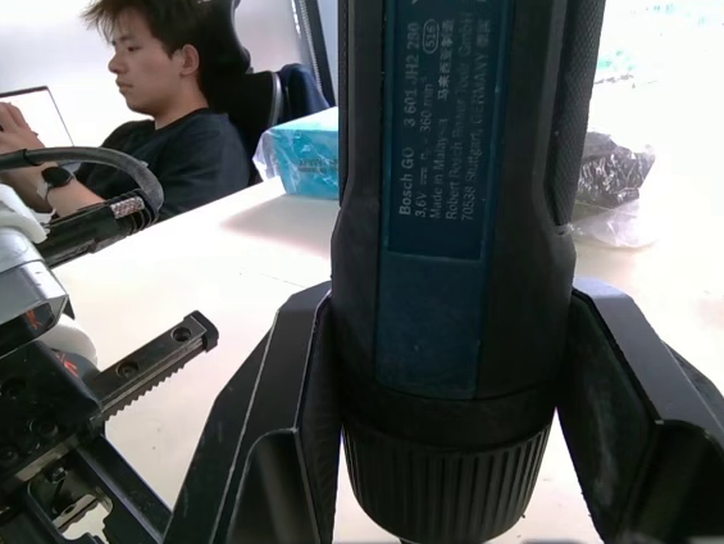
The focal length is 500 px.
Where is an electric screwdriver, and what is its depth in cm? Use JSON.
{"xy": [469, 64], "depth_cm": 5.9}
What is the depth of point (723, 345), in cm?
26.5
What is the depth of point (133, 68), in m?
1.045
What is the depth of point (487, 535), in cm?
8.8
